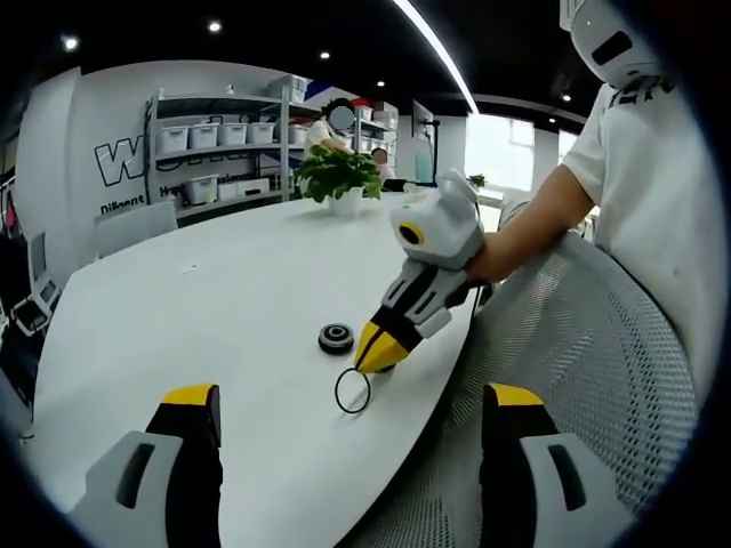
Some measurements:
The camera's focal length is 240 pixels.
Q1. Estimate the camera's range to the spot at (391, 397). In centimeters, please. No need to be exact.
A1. 22

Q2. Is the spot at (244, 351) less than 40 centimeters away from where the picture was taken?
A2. yes

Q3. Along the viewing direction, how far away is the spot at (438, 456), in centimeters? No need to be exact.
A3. 17

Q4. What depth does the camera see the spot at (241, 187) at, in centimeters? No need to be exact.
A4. 231

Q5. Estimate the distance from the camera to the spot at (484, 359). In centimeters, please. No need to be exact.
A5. 25

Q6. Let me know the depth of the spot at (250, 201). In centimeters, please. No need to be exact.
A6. 264

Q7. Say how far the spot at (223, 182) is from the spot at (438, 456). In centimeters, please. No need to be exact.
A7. 310

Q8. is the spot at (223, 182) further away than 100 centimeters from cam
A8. yes

